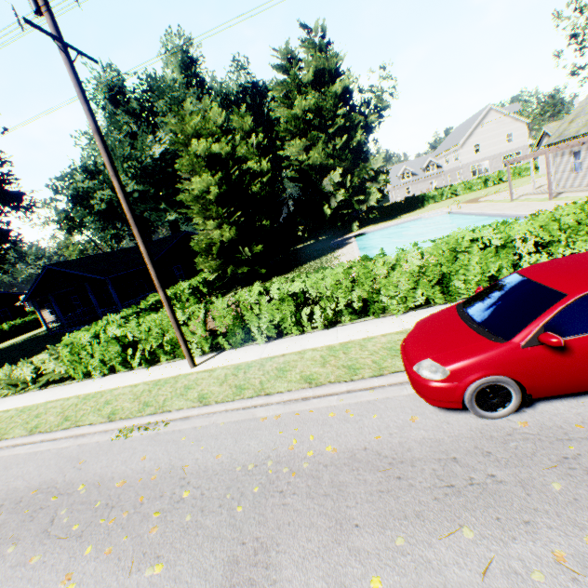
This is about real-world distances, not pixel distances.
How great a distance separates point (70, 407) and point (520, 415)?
441 inches

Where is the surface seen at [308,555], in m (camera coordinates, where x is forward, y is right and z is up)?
(3.22, 0.16, -2.85)

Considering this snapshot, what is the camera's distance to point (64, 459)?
6561 millimetres

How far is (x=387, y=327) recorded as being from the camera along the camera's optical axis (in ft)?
26.2

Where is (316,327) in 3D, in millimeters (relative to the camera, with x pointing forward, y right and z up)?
(9541, 732, -1095)

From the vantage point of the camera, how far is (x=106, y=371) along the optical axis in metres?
10.8

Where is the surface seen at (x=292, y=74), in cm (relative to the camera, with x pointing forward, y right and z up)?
(3485, -16, 2555)

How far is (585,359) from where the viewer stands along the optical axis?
3.76 meters

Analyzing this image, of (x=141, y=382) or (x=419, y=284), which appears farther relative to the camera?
(x=141, y=382)

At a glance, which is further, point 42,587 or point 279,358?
point 279,358

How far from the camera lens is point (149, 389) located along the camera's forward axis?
28.2 feet

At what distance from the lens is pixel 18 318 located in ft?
129

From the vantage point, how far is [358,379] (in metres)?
6.00

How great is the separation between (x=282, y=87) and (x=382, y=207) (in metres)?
22.0

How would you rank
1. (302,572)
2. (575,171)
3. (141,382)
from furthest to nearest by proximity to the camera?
(575,171)
(141,382)
(302,572)

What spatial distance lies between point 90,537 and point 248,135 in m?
35.4

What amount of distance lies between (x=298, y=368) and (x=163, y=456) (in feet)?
10.7

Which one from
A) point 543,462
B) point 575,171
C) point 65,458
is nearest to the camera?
point 543,462

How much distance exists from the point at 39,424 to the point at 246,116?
33.6 metres

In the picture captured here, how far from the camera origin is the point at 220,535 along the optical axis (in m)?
3.75

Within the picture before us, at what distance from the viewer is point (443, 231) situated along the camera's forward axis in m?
30.0

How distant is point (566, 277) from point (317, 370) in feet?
15.3

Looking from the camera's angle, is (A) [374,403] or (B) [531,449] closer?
(B) [531,449]
